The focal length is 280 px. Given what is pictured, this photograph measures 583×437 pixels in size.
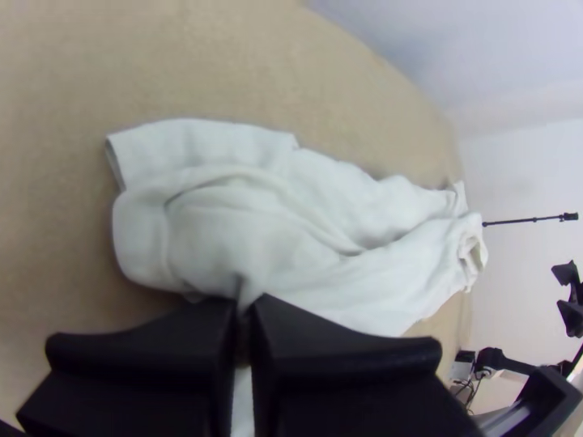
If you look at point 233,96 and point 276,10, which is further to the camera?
point 276,10

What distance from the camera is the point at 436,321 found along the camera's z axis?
1.334 ft

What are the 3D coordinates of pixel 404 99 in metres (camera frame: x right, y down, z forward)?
(0.181, -0.181, 0.380)

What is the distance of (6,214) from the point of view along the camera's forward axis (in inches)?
2.46

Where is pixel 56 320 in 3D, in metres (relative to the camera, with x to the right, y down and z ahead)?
(-0.087, 0.040, 0.073)

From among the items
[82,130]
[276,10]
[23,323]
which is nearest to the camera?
[23,323]

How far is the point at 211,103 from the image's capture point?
5.32 inches

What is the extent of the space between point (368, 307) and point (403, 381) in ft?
0.468

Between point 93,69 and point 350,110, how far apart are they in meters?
0.210

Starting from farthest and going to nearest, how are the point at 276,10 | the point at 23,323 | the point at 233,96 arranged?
the point at 276,10
the point at 233,96
the point at 23,323

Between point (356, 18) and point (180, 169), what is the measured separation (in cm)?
48.4

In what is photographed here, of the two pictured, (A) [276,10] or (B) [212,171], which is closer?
(B) [212,171]

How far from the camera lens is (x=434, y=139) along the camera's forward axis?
19.10 inches

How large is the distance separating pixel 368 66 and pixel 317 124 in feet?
0.557

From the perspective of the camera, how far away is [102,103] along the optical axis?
94 mm

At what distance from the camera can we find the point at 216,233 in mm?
94

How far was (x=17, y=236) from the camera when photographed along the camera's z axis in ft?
0.214

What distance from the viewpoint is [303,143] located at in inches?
7.25

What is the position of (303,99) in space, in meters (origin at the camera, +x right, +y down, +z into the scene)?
(0.011, -0.086, 0.192)

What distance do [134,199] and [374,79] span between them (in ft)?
1.029

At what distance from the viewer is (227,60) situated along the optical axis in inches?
5.75

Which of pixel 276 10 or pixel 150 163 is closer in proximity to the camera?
pixel 150 163

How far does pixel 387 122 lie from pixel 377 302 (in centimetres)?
21.3
